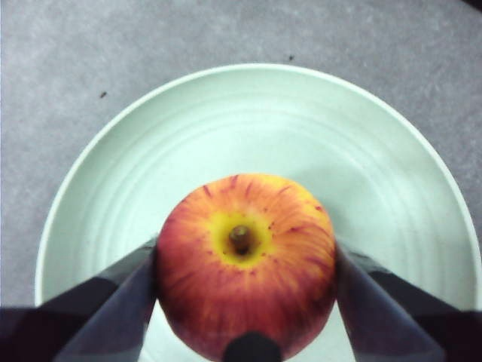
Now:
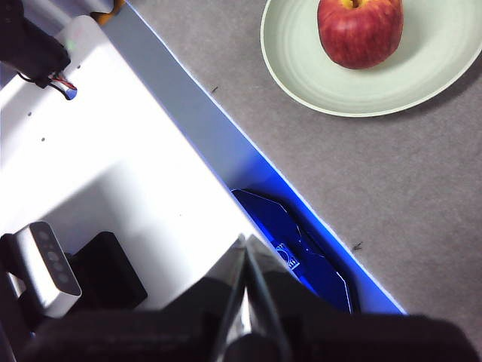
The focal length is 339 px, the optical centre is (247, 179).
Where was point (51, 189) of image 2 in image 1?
out of view
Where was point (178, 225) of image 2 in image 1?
out of view
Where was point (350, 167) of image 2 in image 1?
out of view
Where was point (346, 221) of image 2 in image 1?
out of view
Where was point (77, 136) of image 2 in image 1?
out of view
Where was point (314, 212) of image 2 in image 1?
out of view
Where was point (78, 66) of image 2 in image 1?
out of view
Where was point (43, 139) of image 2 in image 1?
out of view
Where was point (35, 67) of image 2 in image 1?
out of view
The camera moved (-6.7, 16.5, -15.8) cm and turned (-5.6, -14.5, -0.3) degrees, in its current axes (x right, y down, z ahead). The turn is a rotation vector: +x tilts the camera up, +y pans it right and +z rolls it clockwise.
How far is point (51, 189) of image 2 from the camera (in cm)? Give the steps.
In image 1: out of view, so can't triangulate
Depth ≈ 41.4 cm
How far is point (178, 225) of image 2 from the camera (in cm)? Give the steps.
In image 1: out of view, so can't triangulate
Depth ≈ 34.6 cm
